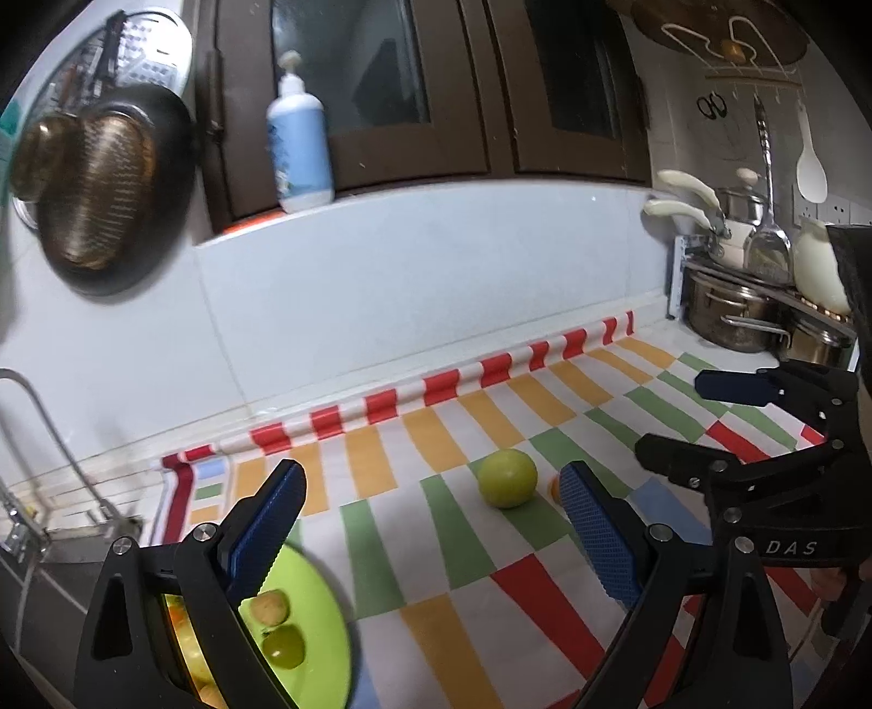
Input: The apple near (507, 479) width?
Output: 2.0 inches
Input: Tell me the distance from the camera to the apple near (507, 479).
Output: 9.7 inches
